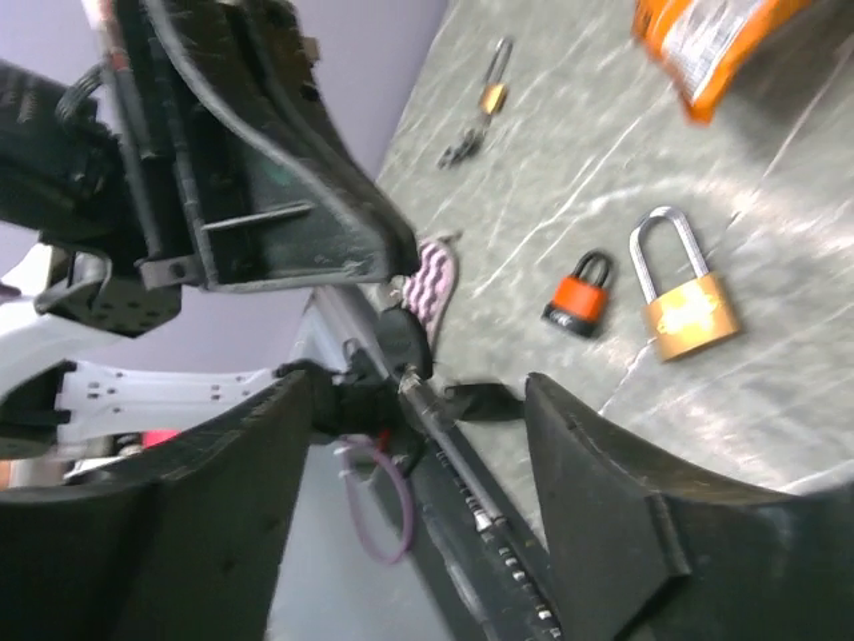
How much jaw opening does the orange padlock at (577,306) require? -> roughly 4.0 cm
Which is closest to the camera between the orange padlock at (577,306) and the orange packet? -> the orange packet
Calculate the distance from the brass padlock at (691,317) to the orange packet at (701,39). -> roughly 17.6 cm
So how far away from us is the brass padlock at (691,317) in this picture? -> roughly 35.8 cm
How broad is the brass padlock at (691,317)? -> roughly 4.8 cm
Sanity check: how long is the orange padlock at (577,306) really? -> roughly 7.1 cm
